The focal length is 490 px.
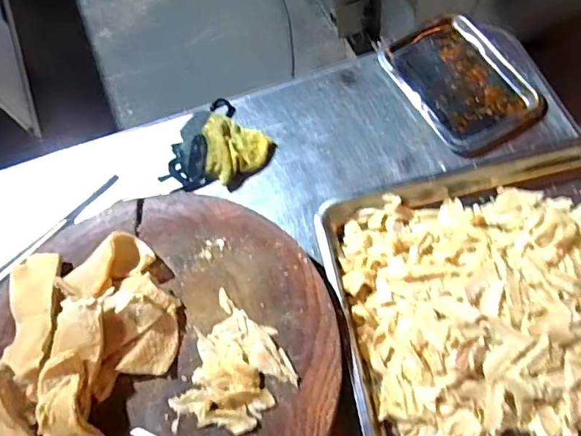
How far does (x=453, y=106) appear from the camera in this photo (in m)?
0.80

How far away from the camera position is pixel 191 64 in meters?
2.13

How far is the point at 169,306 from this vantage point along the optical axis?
2.118 feet

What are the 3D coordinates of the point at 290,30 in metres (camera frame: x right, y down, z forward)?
(0.009, -0.761, 2.011)

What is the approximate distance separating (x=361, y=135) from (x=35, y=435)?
59.6cm

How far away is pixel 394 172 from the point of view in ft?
2.53

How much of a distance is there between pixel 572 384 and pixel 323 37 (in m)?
1.65

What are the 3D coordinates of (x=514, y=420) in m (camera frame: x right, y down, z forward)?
(0.271, 0.244, 0.565)

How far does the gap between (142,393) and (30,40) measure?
2095 mm

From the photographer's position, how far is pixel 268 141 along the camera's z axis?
0.82 meters

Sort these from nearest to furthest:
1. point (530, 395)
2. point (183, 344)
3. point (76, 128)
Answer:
1. point (530, 395)
2. point (183, 344)
3. point (76, 128)

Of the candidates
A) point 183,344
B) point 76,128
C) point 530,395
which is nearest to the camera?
point 530,395

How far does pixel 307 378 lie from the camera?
594 mm

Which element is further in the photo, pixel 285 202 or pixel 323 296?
pixel 285 202

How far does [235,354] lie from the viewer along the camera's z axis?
1.989 feet

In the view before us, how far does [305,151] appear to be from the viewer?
0.82m

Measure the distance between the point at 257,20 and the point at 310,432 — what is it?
1.88m

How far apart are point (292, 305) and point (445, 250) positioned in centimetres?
22.4

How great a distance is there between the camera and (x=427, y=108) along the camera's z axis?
0.80 m

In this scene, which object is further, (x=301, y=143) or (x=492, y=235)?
(x=301, y=143)

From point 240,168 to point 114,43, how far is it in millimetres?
1633

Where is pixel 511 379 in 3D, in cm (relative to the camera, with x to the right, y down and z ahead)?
(26.8, 19.4, 56.6)
